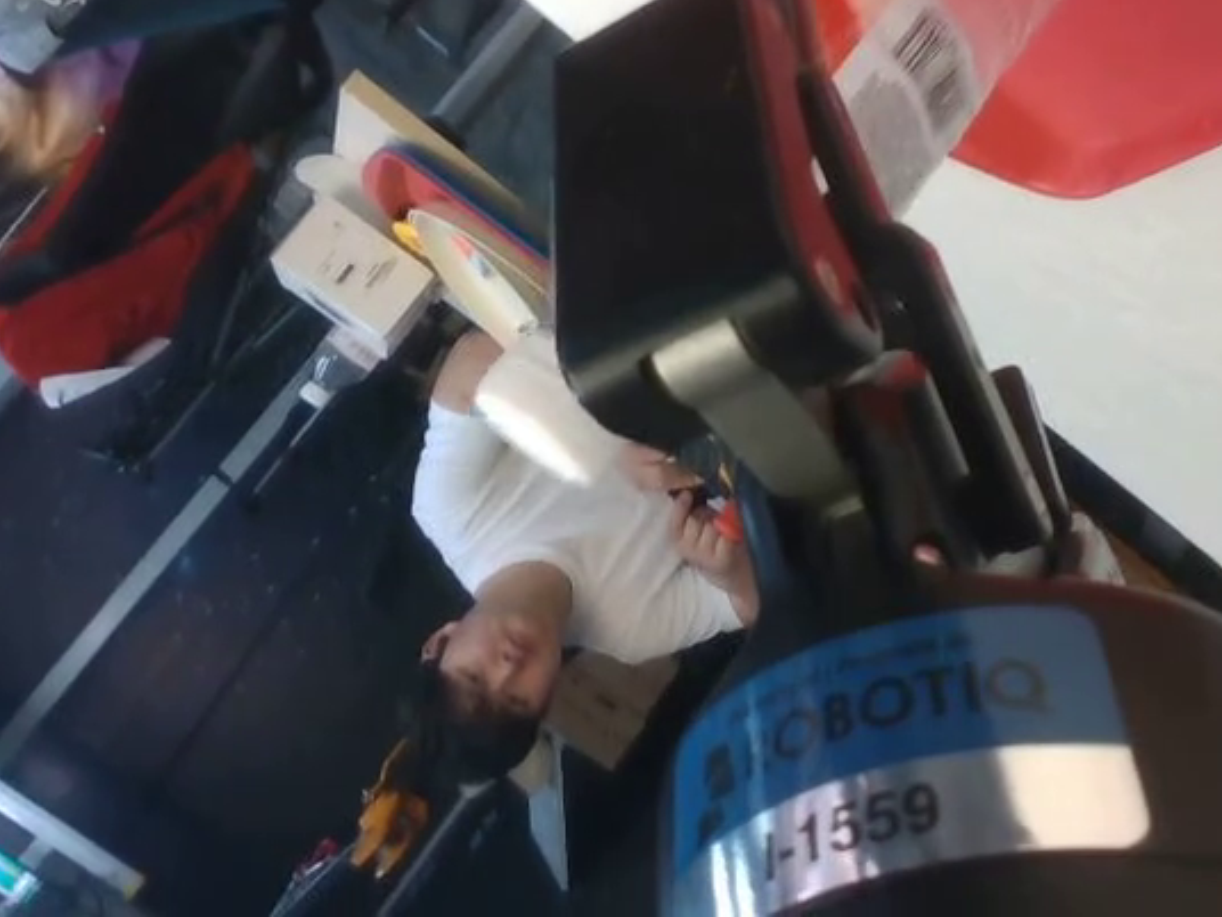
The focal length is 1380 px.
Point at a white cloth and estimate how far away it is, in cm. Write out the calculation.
Position in the image: (491, 507)
Edges: (415, 484), (739, 620)
Apparent size = sqrt((739 - 415)^2 + (620 - 484)^2) = 351 px
Actual size: about 51.7 cm
Depth = focal length * actual size / apparent size = 1380 * 51.7 / 351 = 203.3 cm
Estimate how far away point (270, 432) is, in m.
4.257
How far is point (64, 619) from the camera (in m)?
4.150
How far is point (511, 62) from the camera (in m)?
1.625
